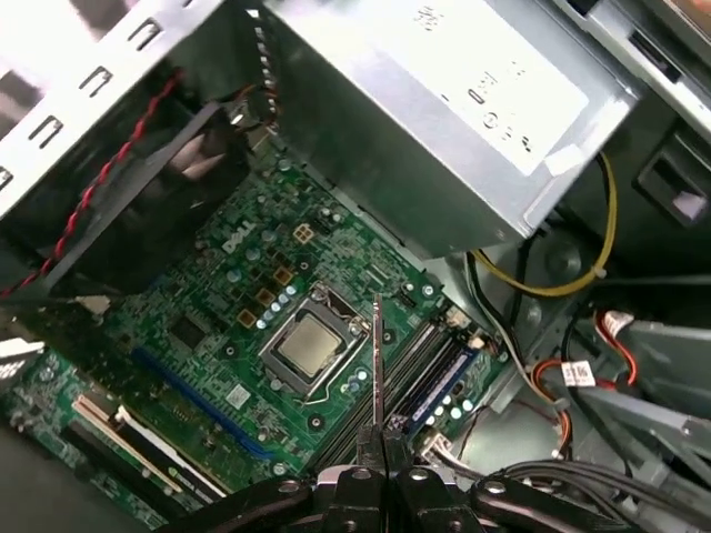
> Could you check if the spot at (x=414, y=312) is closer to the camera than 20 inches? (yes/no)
Yes.
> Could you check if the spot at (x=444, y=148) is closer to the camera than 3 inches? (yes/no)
No.
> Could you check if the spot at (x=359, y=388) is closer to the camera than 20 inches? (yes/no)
Yes.
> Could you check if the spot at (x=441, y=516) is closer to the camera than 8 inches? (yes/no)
Yes.
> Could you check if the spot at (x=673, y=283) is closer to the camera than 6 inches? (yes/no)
No.
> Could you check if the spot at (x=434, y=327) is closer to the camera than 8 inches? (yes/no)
No.
